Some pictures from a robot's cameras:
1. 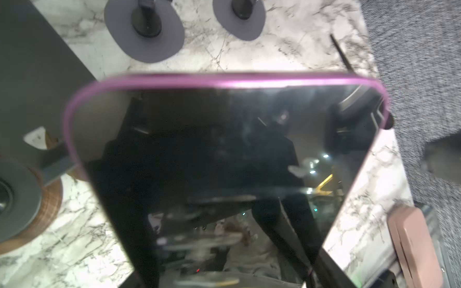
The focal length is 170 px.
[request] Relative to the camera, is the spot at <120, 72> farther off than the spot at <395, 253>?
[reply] No.
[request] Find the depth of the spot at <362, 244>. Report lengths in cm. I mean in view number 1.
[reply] 32.2
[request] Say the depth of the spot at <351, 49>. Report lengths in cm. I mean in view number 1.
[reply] 34.2
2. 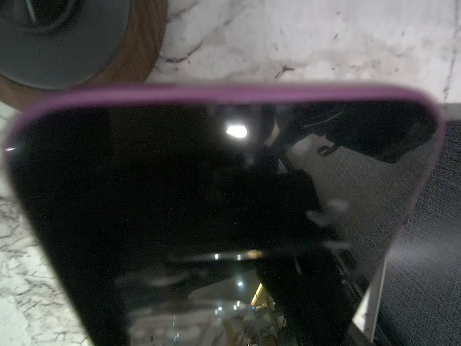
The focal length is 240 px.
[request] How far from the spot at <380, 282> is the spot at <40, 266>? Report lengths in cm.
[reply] 18.2
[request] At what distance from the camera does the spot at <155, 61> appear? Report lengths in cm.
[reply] 10.6
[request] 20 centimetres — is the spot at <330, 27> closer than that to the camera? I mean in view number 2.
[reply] Yes.
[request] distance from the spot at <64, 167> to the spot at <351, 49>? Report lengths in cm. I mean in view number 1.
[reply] 45.8
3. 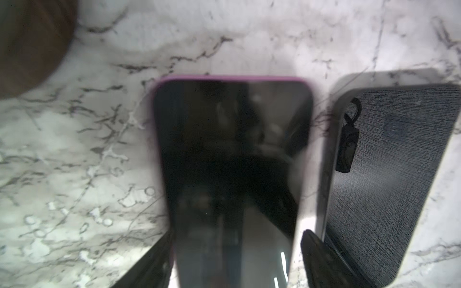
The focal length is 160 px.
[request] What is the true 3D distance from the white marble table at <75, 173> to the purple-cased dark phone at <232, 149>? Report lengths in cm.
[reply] 7.7
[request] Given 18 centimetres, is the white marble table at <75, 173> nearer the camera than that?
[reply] Yes.
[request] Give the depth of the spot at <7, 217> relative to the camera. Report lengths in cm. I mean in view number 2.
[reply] 11.9
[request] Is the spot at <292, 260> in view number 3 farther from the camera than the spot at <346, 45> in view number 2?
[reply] No.
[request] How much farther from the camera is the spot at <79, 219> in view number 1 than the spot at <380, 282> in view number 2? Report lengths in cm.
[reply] 5.7
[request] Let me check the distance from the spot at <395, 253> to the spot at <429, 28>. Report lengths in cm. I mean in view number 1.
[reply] 42.8
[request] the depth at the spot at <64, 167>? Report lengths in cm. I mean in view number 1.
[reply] 12.8
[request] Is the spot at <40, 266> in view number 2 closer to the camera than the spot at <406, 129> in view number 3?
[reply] No.
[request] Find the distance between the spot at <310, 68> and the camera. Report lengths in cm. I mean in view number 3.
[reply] 7.9
